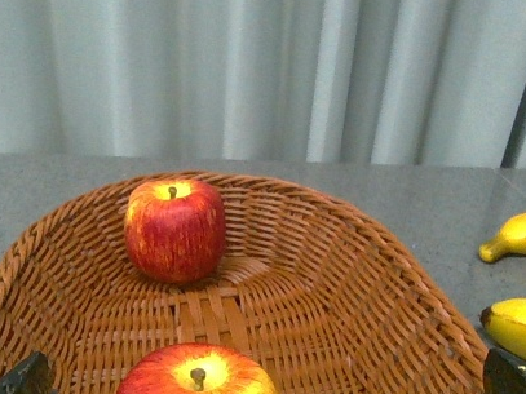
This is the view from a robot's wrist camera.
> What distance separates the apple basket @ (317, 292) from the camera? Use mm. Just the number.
359
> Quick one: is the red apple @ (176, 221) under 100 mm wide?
yep
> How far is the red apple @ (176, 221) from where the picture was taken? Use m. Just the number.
0.325
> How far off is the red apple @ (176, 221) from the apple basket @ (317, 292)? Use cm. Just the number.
11.2
